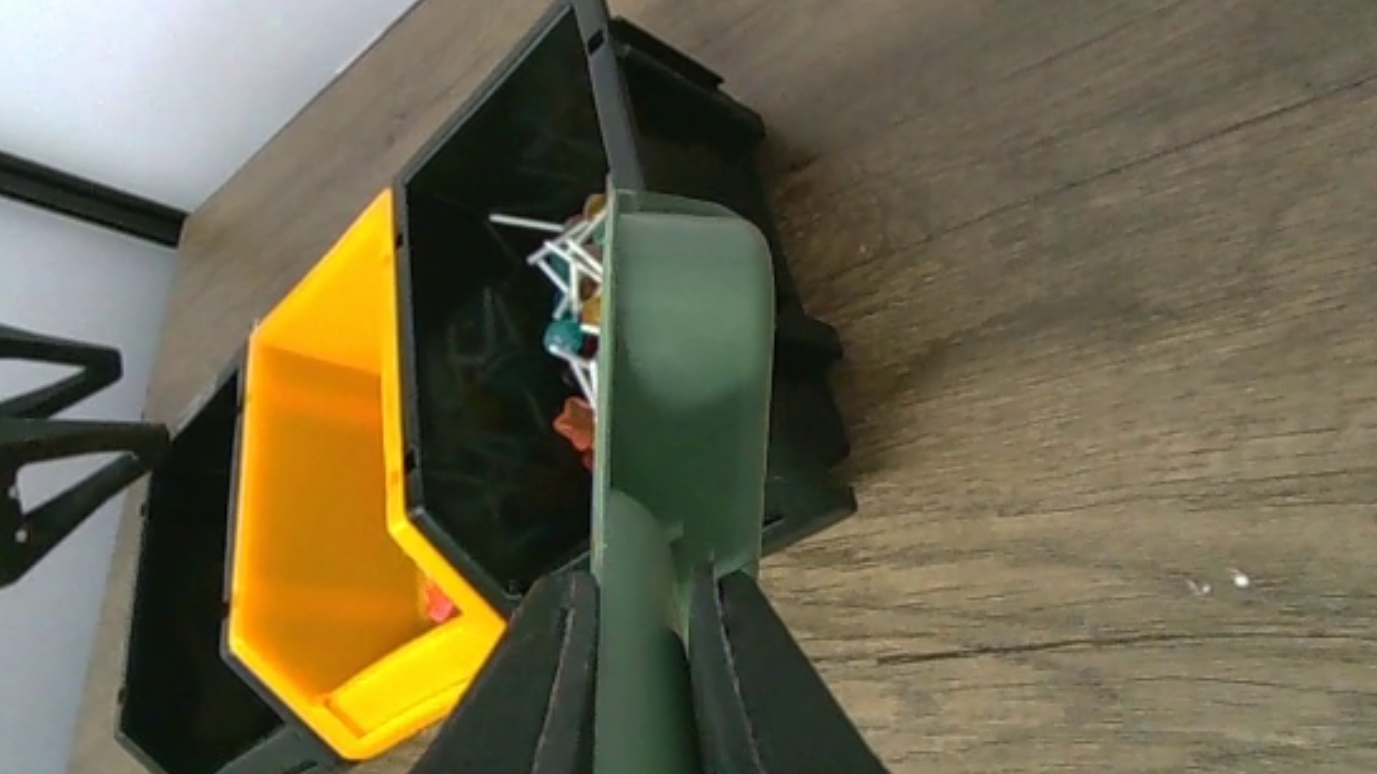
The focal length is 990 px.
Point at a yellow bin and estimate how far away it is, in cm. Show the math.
Pixel: (331, 626)
Edge pixels: (279, 306), (394, 742)
Apparent size = sqrt((394 - 279)^2 + (742 - 306)^2) = 451 px
Real size ≈ 18.4 cm
Depth = focal length * real size / apparent size = 990 * 18.4 / 451 = 40.4 cm
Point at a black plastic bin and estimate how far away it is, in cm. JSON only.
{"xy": [649, 109], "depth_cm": 30.1}
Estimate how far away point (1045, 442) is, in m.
0.240
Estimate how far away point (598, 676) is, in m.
0.078
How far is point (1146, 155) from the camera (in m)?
0.242
